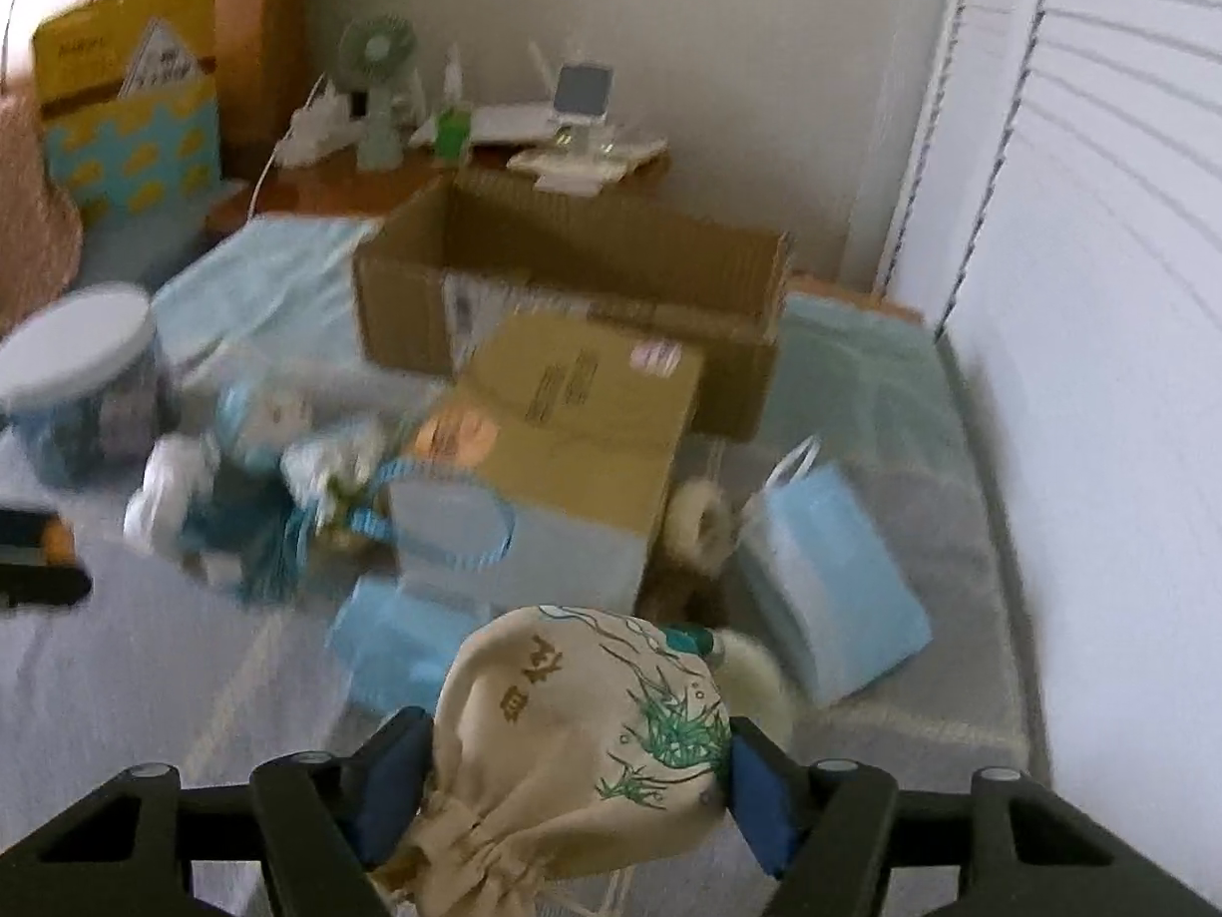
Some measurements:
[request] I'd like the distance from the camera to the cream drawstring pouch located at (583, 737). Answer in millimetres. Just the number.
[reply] 121
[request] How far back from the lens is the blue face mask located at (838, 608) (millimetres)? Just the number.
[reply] 262
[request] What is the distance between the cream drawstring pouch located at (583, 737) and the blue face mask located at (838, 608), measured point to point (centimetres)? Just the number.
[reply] 17.0
